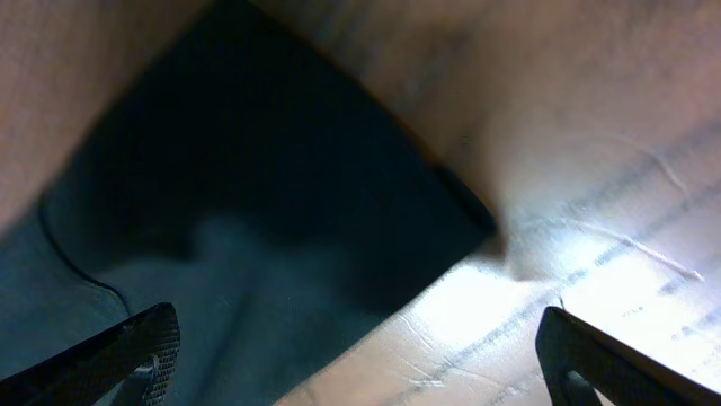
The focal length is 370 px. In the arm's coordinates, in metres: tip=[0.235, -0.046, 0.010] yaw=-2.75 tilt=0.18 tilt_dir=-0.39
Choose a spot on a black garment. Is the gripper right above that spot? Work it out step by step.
Black garment: pixel (249, 203)
Spot straight below the gripper: (367, 284)
Error right in the picture: about -0.038 m
Error up in the picture: about 0.026 m
Picture right, in the arm's axes = (cos(yaw), sin(yaw)) = (cos(-2.75), sin(-2.75)) = (-0.924, -0.382)
Picture up, in the arm's axes = (-sin(yaw), cos(yaw)) = (0.382, -0.924)
Move = error right * picture right + error up * picture up = -0.038 * (-0.924, -0.382) + 0.026 * (0.382, -0.924) = (0.045, -0.010) m
Goal = tip + move = (0.235, -0.046) + (0.045, -0.010) = (0.280, -0.056) m
Length of the move = sqrt(0.045^2 + (-0.010)^2) = 0.046 m
Lined up (within 0.02 m)? 0.046 >= 0.02, so no
